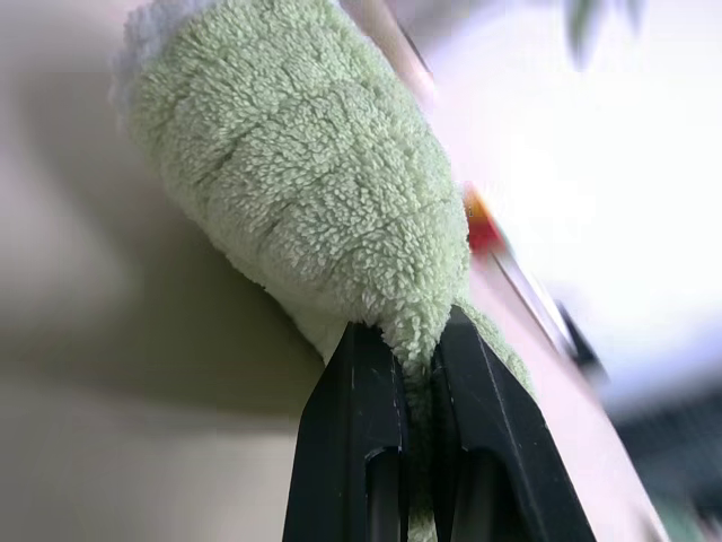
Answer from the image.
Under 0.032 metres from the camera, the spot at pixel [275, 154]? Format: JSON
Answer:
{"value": false}
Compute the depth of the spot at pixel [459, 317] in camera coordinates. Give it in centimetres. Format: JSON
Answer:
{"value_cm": 7.6}
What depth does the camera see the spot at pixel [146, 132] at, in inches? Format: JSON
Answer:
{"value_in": 3.5}
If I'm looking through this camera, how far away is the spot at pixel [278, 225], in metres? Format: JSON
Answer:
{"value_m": 0.078}
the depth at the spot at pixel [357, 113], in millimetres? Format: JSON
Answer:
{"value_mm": 83}
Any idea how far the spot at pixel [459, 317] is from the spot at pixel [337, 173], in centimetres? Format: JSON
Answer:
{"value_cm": 3.3}
